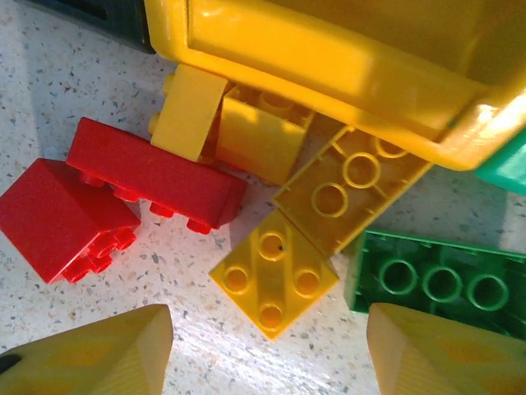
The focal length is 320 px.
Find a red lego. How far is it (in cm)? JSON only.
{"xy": [66, 224], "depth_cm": 12.1}
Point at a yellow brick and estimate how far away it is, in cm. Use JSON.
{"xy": [194, 90], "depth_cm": 11.5}
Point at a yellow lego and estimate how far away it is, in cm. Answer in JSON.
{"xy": [274, 275], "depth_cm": 10.6}
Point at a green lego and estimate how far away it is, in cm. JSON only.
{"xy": [473, 285], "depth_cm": 11.6}
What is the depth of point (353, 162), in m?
0.120
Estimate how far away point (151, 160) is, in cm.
11.6
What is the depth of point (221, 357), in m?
0.149
